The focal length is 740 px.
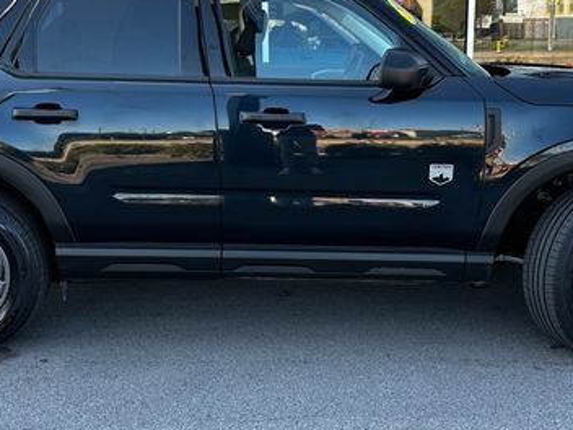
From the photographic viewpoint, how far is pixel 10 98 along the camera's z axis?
140 inches

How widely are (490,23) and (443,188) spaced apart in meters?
5.55

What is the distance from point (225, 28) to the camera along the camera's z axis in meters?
3.66

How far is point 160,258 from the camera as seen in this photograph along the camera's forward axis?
376 cm

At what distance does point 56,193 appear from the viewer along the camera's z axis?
3.65 meters

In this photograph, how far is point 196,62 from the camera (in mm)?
3614

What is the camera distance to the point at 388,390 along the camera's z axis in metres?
3.51

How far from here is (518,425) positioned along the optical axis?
3.23 metres

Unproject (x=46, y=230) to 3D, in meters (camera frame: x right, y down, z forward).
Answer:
(-1.23, 0.08, 3.82)

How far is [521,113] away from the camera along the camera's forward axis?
3.54m

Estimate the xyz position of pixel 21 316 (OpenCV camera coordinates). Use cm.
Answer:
(-135, 51, 383)

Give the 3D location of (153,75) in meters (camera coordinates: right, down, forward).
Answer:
(-0.66, -0.69, 3.62)

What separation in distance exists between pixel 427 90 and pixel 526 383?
1.45m

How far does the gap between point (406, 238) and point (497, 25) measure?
5652 millimetres

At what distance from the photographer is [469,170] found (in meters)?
3.58

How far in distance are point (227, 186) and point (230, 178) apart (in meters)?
0.04

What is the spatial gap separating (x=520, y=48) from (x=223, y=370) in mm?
6381

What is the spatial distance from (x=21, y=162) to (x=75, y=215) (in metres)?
0.37
